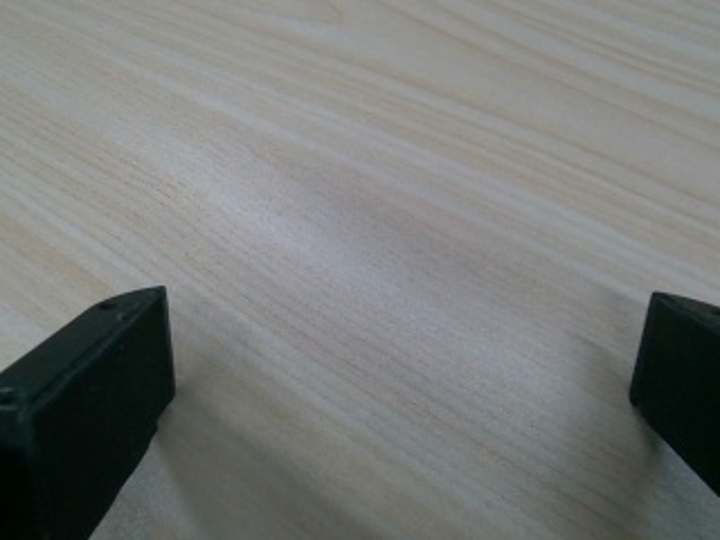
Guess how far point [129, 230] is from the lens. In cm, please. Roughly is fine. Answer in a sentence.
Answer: Seen from the camera, point [129, 230] lies at a depth of 12cm.
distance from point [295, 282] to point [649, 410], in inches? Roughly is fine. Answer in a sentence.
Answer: The direct distance between point [295, 282] and point [649, 410] works out to 3in.
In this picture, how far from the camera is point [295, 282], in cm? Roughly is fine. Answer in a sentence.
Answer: Point [295, 282] sits 11cm from the camera.
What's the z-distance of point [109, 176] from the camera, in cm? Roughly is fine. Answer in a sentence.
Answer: Relative to the camera, point [109, 176] sits at a depth of 12cm.
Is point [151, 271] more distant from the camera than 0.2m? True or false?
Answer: false
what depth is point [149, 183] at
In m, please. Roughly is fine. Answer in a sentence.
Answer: The camera sees point [149, 183] at a depth of 0.12m.
